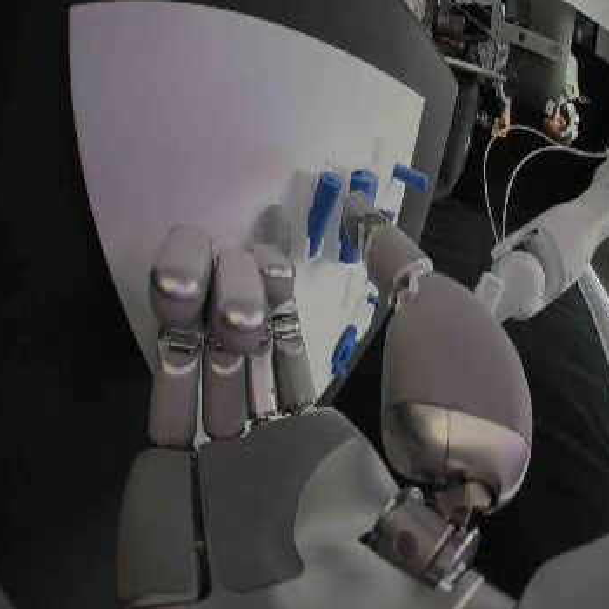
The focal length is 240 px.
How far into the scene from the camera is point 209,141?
0.284 ft

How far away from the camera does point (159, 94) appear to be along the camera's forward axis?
0.061 metres

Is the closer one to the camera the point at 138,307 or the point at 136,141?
the point at 136,141

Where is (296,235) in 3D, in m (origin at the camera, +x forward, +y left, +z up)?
(0.163, 0.006, 0.039)

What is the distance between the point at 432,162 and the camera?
0.450 metres

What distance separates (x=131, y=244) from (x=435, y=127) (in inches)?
20.38

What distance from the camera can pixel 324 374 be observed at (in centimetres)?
36.6

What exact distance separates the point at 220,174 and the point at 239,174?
1.1 cm

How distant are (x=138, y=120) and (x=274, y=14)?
0.246 ft

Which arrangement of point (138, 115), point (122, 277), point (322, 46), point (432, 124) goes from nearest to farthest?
point (138, 115)
point (122, 277)
point (322, 46)
point (432, 124)

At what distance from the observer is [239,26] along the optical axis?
0.068 metres

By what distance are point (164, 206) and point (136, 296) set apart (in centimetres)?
3.4

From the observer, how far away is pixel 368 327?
19.98 inches

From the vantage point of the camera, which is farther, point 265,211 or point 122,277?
point 265,211

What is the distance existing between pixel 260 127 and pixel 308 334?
0.597 ft

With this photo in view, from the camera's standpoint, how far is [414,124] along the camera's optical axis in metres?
0.264

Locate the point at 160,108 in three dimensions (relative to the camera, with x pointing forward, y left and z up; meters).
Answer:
(0.065, 0.054, 0.056)

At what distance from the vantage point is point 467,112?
37.32 inches

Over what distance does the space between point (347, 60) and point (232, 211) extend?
0.381ft

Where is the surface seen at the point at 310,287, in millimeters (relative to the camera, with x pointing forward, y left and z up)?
(214, -6, 12)

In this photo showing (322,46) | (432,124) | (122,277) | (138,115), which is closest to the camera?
(138,115)

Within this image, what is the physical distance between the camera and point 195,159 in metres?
0.086
